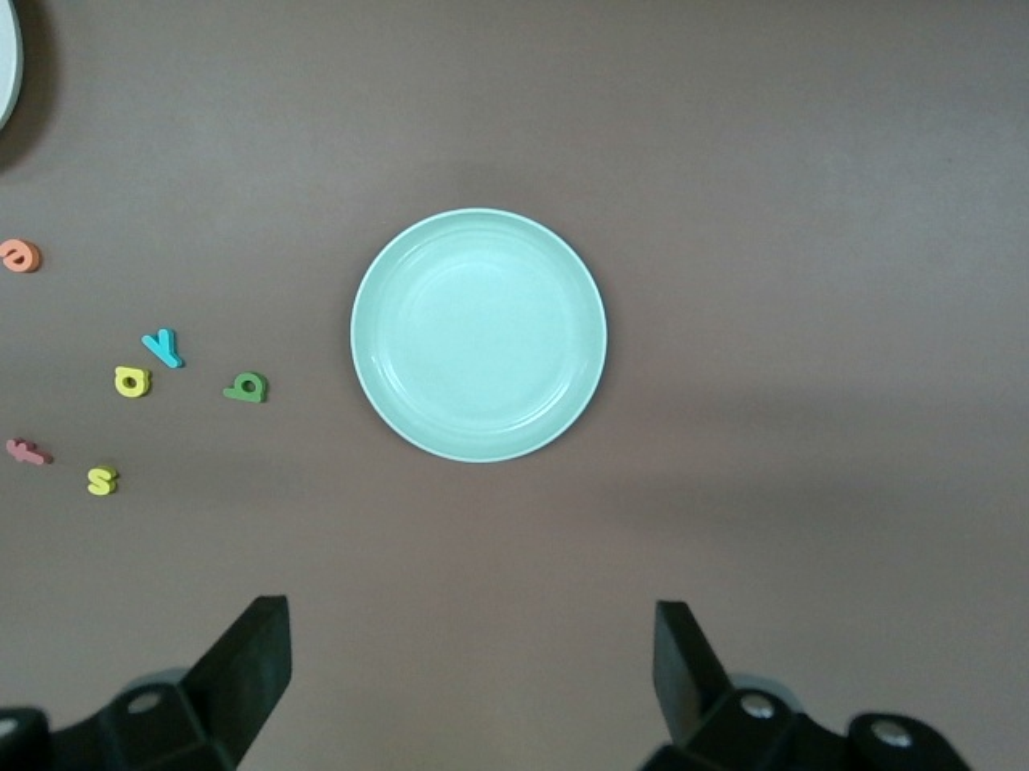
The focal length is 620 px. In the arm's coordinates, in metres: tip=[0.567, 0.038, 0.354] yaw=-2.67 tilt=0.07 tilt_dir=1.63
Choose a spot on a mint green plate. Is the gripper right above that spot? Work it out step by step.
Mint green plate: pixel (479, 328)
Spot straight below the gripper: (512, 384)
Error right in the image ≈ -0.026 m
Error up in the image ≈ 0.046 m
Image right, in the arm's axes = (cos(yaw), sin(yaw)) = (cos(-2.67), sin(-2.67)) = (-0.891, -0.454)
Image up, in the arm's axes = (-sin(yaw), cos(yaw)) = (0.454, -0.891)
Move = error right × image right + error up × image up = -0.026 × (-0.891, -0.454) + 0.046 × (0.454, -0.891) = (0.044, -0.029) m
Goal = tip + move = (0.567, 0.038) + (0.044, -0.029) = (0.611, 0.009) m
Length of the move = √(0.044² + (-0.029)²) = 0.053 m
Lined up (within 0.02 m)? 0.053 ≥ 0.02, so no
